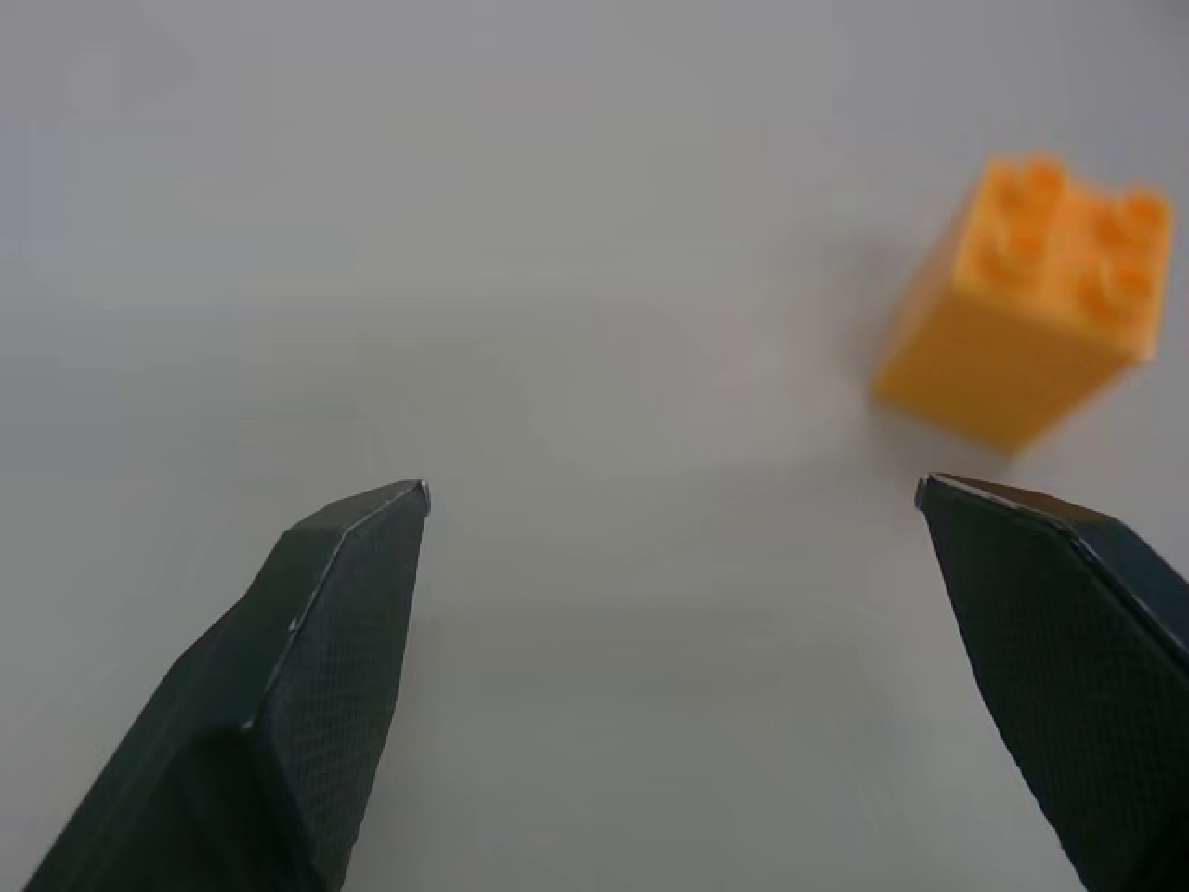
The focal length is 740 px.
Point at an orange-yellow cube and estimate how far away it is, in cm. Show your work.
Position in the image: (1030, 307)
Edges: (983, 441), (1084, 183)
Size in pixels = √((1084 − 983)² + (441 − 183)²) = 277 px
Actual size ≈ 4.5 cm
Distance = focal length × actual size / size in pixels = 740 × 4.5 / 277 = 12.0 cm
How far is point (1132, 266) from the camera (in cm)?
11.1
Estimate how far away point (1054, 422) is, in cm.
12.2
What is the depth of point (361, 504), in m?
0.085
